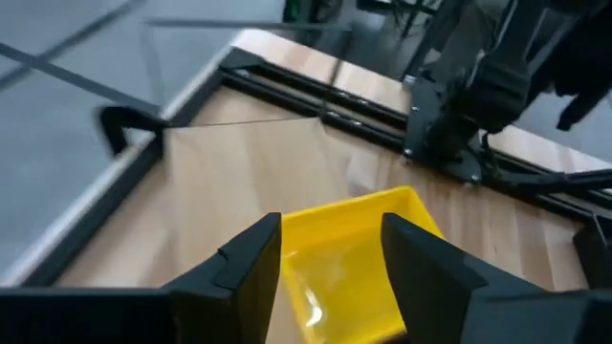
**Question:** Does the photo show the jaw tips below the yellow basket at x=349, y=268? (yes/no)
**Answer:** No

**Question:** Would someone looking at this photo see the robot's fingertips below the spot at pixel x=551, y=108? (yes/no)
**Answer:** Yes

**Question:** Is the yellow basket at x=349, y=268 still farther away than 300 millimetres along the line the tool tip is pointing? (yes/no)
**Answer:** No

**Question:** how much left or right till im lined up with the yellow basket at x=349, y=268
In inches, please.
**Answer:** 1.2 to the right

